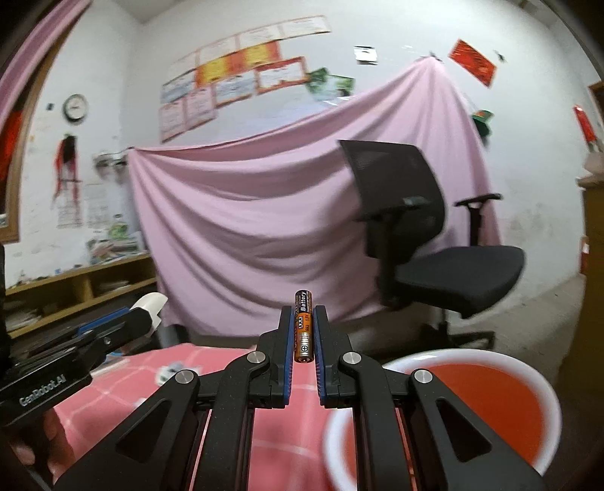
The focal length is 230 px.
The z-distance from the camera to the upright battery located at (302, 327) is 110 mm.
In the real scene, the office chair located at (462, 272) and the upright battery located at (302, 327) are separated by 585 mm, point to point.
The office chair located at (462, 272) has a depth from the camera of 505 mm.
